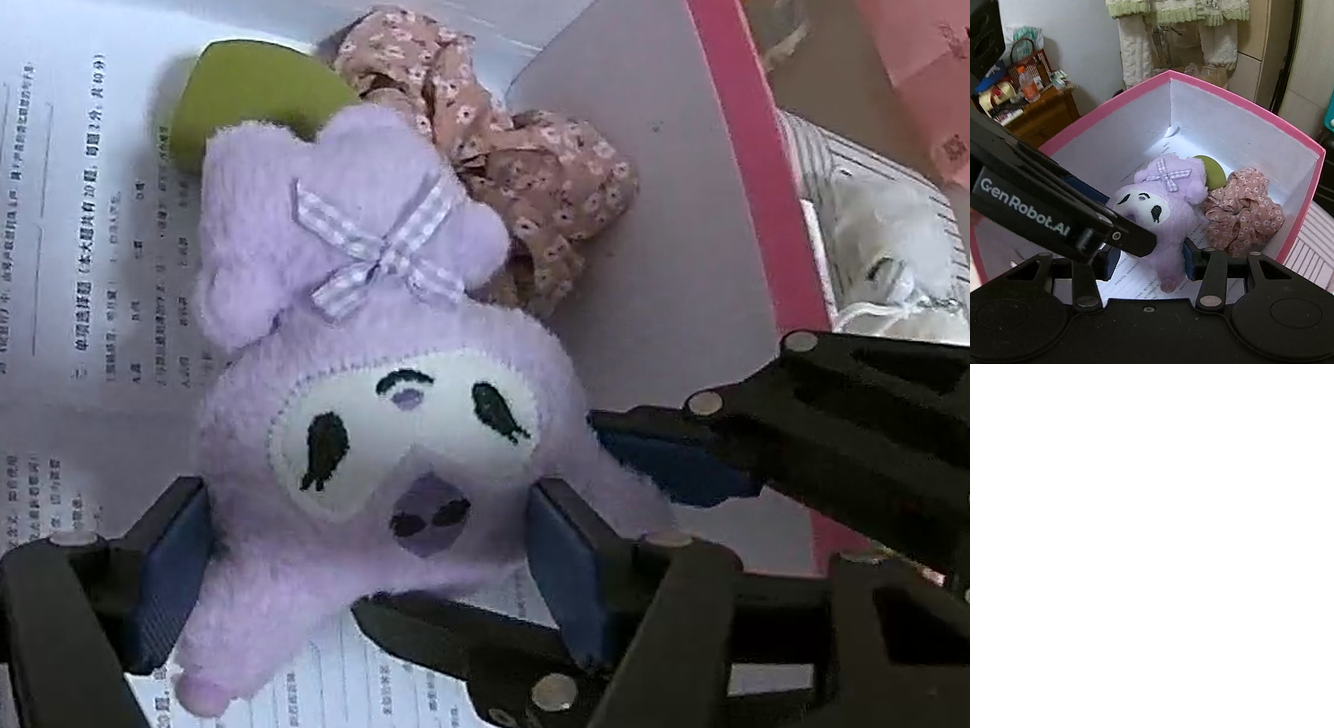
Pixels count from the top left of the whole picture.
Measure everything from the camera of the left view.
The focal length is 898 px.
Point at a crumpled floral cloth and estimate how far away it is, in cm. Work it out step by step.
Position in the image: (534, 150)
Edges: (330, 60), (589, 247)
Size in pixels = √((589 − 330)² + (247 − 60)²) = 319 px
Physical size ≈ 9.2 cm
Depth = focal length × physical size ÷ size in pixels = 898 × 9.2 ÷ 319 = 25.9 cm
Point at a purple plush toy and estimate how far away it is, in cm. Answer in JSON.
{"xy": [389, 391], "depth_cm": 15.6}
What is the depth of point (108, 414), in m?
0.216
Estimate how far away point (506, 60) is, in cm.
29.6
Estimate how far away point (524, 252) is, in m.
0.241
